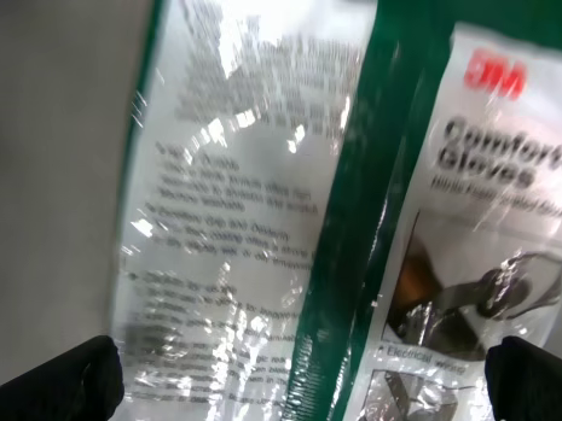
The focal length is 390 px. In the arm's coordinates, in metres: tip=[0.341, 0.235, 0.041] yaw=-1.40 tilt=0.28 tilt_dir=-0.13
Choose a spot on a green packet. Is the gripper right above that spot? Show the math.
Green packet: pixel (493, 106)
Going straight down, the gripper lands at: (299, 303)
Error right in the image ≈ 0.056 m
Error up in the image ≈ 0.062 m
Image right, in the arm's axes = (cos(yaw), sin(yaw)) = (cos(-1.40), sin(-1.40)) = (0.170, -0.985)
Image up, in the arm's axes = (-sin(yaw), cos(yaw)) = (0.985, 0.170)
Move = error right · image right + error up · image up = 0.056 · (0.170, -0.985) + 0.062 · (0.985, 0.170) = (0.071, -0.045) m
Goal = tip + move = (0.341, 0.235) + (0.071, -0.045) = (0.412, 0.190) m
Distance to move = √(0.071² + (-0.045)²) = 0.084 m
Lined up (within 0.02 m)? 0.084 ≥ 0.02, so no
